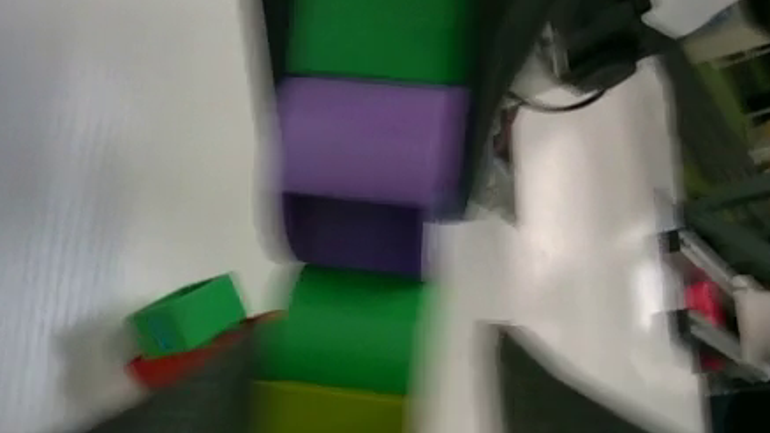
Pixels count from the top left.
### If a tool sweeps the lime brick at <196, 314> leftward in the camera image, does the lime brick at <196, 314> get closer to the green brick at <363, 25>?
No.

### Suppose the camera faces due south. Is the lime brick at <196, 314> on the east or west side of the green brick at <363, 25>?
East.

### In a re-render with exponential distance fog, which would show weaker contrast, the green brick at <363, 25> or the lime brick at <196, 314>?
The lime brick.

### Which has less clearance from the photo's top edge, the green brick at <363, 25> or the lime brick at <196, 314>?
The green brick.

